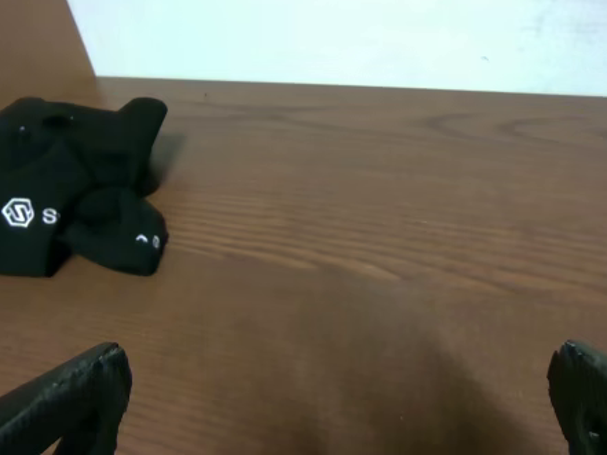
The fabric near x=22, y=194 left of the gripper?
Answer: Yes.
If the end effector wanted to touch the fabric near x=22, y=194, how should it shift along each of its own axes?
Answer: Left: 23.8 centimeters, down: 6.5 centimeters, forward: 23.0 centimeters.
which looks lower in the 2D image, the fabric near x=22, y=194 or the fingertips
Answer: The fingertips.
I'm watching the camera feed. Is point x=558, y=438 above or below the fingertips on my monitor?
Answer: Below.
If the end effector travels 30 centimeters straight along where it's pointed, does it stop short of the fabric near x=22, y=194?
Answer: No.
